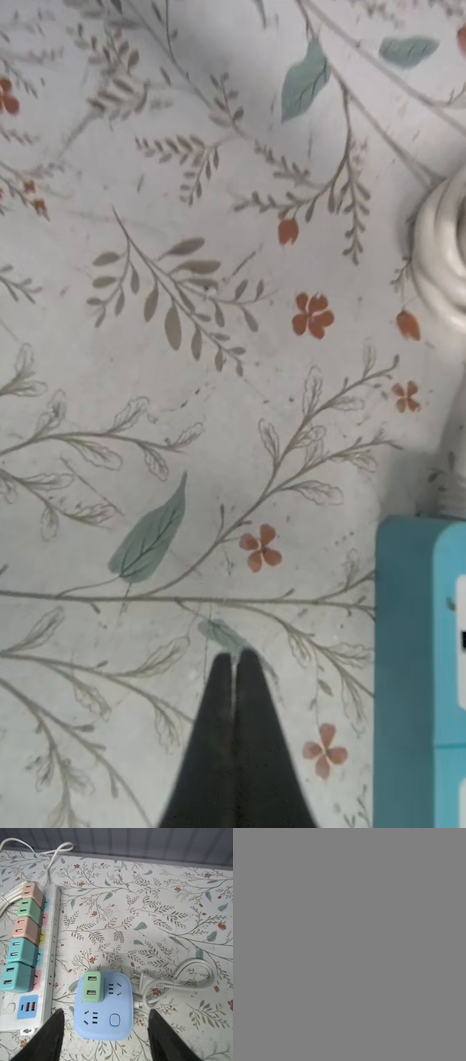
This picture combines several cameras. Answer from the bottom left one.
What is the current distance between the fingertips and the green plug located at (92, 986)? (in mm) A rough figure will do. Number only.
95
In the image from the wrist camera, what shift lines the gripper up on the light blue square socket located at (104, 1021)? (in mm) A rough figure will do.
2 left, 113 down
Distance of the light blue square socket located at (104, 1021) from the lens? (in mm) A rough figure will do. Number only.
208
